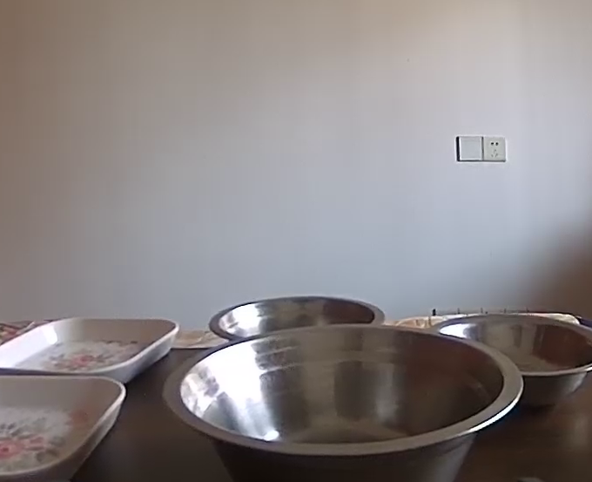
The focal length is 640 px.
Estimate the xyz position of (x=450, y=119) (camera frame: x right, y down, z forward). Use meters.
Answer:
(0.514, -0.416, 2.117)

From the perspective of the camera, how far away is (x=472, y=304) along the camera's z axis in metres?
2.180

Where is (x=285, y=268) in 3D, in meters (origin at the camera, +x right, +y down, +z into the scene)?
(-0.037, 0.092, 2.215)

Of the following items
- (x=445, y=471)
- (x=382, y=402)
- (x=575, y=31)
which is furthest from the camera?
(x=575, y=31)

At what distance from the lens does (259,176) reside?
86.00 inches

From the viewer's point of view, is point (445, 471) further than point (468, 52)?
No

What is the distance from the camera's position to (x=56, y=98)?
7.216 ft

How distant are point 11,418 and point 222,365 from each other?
16.9 centimetres

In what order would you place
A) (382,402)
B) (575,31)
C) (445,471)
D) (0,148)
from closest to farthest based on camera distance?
(445,471) → (382,402) → (575,31) → (0,148)

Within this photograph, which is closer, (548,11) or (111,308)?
(548,11)

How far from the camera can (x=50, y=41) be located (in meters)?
2.176

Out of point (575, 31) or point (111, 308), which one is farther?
point (111, 308)

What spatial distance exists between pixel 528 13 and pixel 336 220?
999 mm

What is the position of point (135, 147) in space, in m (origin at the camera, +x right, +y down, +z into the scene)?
(-0.556, -0.334, 2.203)

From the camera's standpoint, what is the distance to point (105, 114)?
219.6cm

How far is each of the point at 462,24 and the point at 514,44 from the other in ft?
0.626

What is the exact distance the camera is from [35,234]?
2.264 m

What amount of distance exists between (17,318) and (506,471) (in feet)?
7.628

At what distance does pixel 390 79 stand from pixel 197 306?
102.4 cm

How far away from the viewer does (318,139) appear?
2157 millimetres

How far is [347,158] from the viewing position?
215.7 cm

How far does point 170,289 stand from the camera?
7.393 feet

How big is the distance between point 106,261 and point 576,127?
171.8 cm
